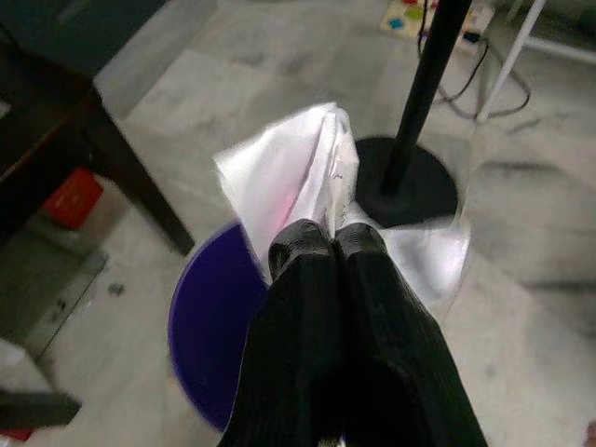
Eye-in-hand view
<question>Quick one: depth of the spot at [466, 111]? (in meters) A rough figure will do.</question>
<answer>roughly 0.86 meters</answer>
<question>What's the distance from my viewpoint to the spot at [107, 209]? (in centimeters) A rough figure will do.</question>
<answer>roughly 80 centimeters</answer>
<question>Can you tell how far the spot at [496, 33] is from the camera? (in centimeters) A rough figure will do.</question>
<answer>roughly 94 centimeters</answer>
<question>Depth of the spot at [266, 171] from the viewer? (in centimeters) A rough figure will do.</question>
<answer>roughly 13 centimeters</answer>
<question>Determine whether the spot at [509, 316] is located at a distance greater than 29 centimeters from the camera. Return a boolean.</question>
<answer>true</answer>
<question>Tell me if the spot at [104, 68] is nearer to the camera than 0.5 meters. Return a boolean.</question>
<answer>false</answer>
